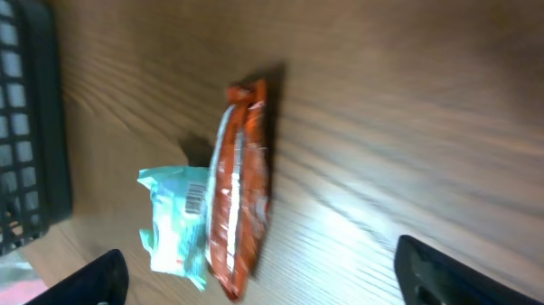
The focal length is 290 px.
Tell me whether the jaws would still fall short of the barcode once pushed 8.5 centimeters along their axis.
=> yes
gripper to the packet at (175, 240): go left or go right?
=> left
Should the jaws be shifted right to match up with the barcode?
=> no
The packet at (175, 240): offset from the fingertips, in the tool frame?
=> left: 6.1 centimeters, down: 8.1 centimeters and forward: 11.1 centimeters
